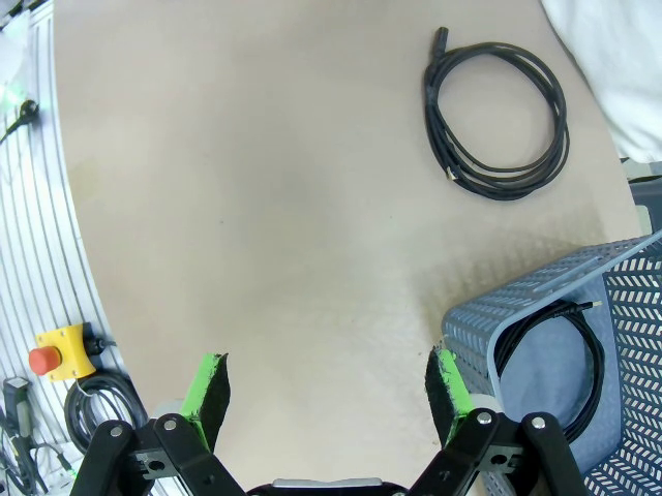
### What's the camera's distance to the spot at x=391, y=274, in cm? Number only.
33.5

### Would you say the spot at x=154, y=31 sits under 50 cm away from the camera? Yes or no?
Yes

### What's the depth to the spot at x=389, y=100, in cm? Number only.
33.6

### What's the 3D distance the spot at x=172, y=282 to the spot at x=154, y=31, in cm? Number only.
27.8

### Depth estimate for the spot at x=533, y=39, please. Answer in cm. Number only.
34.0

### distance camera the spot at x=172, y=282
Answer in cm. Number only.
33.0

